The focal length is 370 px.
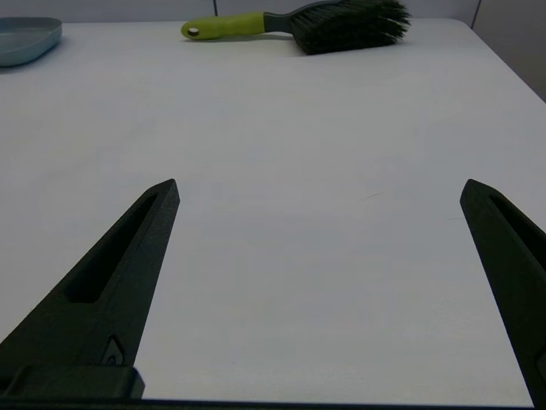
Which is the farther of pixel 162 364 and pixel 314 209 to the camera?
pixel 314 209

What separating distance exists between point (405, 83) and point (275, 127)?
0.651ft

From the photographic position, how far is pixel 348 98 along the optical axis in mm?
445

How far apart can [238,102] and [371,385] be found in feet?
1.100

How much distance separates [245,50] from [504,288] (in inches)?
20.81

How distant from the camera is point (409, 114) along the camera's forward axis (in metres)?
0.421

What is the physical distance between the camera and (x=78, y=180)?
1.077 feet

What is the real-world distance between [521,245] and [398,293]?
0.162 meters

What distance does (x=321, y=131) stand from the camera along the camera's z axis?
391 mm

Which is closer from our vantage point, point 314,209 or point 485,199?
point 485,199

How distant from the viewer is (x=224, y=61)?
52.3 cm

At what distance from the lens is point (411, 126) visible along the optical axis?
40.0 centimetres

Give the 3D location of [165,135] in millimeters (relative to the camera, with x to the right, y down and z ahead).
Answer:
(-113, -73, 383)

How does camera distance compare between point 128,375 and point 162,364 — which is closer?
point 128,375

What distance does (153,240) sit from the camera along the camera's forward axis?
101 millimetres

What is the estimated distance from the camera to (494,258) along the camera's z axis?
10.3cm

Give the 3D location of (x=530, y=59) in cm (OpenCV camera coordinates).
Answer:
(47.9, -27.0, 68.4)

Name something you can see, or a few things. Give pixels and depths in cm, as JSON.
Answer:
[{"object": "light blue plate", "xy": [0, 40], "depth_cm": 58.9}]
